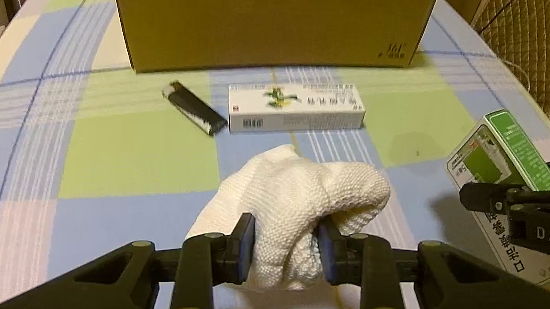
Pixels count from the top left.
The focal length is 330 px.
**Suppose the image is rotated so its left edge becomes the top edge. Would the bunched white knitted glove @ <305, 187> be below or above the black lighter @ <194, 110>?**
below

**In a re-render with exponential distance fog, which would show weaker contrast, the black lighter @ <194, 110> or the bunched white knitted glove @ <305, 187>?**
the black lighter

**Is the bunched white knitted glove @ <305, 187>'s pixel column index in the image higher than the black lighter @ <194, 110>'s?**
yes

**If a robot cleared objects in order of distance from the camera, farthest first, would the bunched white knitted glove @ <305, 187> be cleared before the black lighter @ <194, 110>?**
no

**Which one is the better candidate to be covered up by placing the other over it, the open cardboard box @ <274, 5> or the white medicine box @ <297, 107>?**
the white medicine box

